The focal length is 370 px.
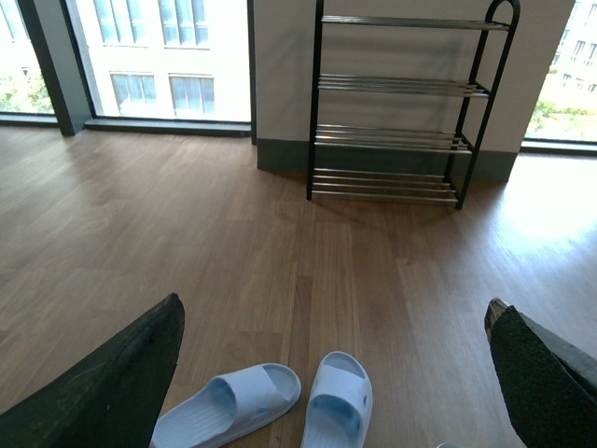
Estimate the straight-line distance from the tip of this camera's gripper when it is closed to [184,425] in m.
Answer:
0.59

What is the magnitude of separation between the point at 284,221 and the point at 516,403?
104.4cm

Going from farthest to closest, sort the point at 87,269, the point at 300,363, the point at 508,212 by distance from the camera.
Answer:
the point at 508,212
the point at 87,269
the point at 300,363

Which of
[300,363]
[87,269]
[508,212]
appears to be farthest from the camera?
[508,212]

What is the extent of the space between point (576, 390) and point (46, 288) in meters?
1.01

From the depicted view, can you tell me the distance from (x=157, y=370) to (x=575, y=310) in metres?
0.97

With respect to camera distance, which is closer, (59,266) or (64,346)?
(64,346)

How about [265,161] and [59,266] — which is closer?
[59,266]

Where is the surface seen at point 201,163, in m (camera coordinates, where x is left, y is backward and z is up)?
(0.397, -1.541, 0.269)

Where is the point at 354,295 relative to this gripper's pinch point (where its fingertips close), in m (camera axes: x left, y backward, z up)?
(-0.120, -0.741, -0.129)

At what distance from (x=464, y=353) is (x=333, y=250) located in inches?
15.80

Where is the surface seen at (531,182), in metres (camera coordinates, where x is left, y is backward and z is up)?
(-0.873, -1.380, 0.173)

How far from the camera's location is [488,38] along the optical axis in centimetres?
113.1

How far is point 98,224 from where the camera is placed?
3.654 feet

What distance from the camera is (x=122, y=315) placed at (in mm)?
782

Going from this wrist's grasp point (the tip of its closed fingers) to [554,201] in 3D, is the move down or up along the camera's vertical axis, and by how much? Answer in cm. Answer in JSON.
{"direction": "up", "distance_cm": 11.5}

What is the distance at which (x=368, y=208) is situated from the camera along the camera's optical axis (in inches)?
47.19

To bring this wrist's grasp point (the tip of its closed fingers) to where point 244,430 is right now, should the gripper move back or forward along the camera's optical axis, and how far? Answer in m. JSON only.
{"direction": "forward", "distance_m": 0.479}

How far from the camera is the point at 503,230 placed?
108.8 centimetres

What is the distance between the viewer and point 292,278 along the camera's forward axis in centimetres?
88.7

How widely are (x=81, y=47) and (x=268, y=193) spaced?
1265 mm

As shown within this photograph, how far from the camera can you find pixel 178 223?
43.85 inches

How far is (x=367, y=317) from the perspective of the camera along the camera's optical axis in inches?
30.92

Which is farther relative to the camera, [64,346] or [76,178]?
[76,178]

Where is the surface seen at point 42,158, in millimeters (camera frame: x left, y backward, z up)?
(1109, -1599, 306)

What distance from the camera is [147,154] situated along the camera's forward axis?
64.63 inches

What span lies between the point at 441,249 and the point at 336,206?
0.36m
